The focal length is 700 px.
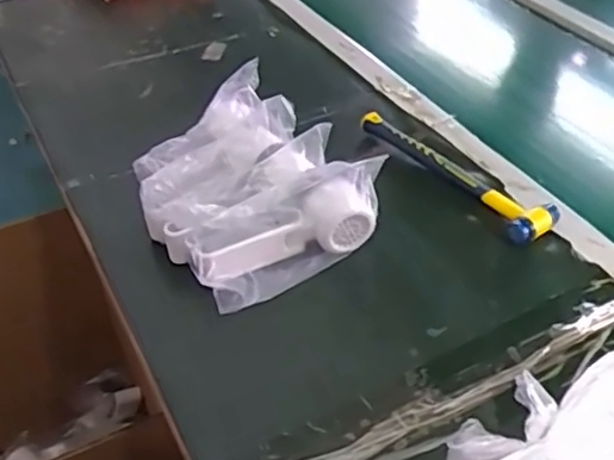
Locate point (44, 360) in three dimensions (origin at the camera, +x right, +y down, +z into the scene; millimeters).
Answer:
(-381, 190, 1003)

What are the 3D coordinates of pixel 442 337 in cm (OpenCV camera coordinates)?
(11.5, 9.1, 58.9)

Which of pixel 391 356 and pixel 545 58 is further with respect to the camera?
pixel 545 58

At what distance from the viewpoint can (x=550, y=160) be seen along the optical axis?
2133 millimetres

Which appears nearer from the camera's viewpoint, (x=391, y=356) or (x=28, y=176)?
(x=391, y=356)

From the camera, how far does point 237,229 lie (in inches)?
23.90

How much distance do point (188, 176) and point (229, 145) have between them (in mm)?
57

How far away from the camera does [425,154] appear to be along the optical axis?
75.4 cm

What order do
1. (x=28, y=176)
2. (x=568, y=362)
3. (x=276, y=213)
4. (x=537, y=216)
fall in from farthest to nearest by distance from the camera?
(x=28, y=176)
(x=537, y=216)
(x=276, y=213)
(x=568, y=362)

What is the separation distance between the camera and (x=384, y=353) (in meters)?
0.58

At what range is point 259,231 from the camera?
2.023ft

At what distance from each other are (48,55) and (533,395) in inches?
32.20

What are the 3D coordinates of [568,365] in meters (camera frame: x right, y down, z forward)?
(0.206, 0.107, 0.554)

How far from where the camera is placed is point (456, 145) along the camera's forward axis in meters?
0.79

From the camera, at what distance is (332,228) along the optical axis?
0.64 metres

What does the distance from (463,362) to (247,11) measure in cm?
70.9

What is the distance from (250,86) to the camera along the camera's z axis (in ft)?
2.42

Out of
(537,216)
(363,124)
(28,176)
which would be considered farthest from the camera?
(28,176)

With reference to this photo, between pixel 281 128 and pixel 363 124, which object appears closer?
pixel 281 128

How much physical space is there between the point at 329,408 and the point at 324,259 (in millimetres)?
160

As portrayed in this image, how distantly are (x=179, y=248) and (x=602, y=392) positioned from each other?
0.37 m

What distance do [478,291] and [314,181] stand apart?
0.583ft

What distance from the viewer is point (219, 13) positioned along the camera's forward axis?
3.490ft
